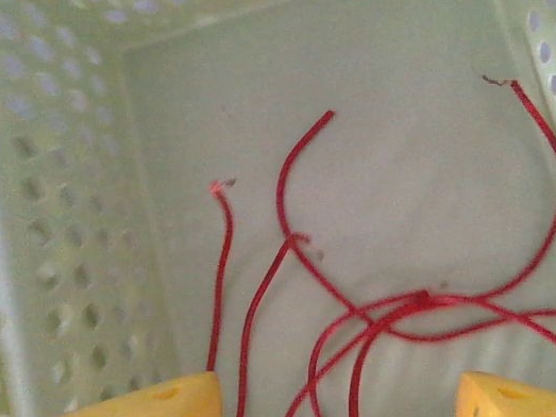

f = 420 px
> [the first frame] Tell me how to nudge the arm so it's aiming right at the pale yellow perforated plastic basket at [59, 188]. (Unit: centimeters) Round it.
Left by 9 centimetres, up by 3 centimetres
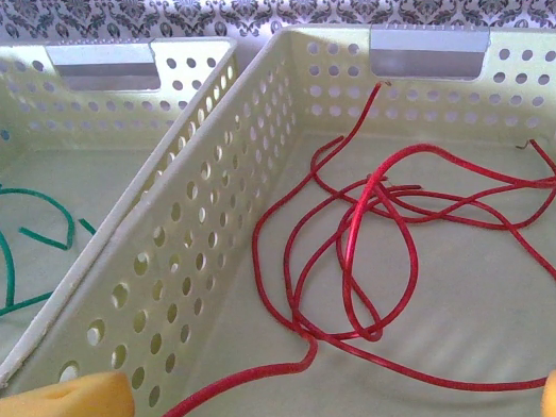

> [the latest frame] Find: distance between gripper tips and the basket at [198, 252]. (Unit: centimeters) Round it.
12 centimetres
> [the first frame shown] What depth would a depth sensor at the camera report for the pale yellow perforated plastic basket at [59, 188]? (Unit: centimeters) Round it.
14 centimetres
